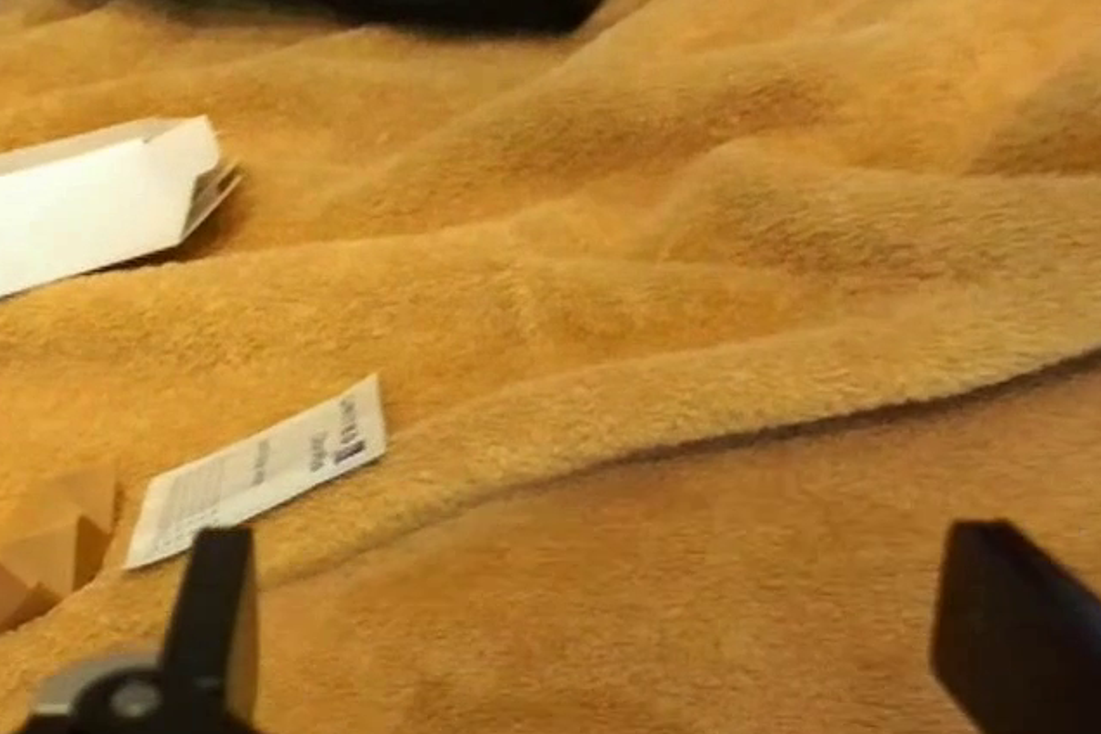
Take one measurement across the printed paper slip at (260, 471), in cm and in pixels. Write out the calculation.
Physical size ≈ 8.1 cm
Edges: (130, 533), (382, 414)
Size in the image = √((382 - 130)² + (533 - 414)²) = 279 px
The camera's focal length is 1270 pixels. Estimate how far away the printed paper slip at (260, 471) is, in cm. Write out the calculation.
Distance = focal length × physical size / size in the image = 1270 × 8.1 / 279 = 36.9 cm
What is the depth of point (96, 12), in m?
0.62
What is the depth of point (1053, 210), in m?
0.30
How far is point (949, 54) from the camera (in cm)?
40.3
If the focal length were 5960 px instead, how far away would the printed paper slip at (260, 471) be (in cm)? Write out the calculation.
Distance = focal length × physical size / size in the image = 5960 × 8.1 / 279 = 173.0 cm
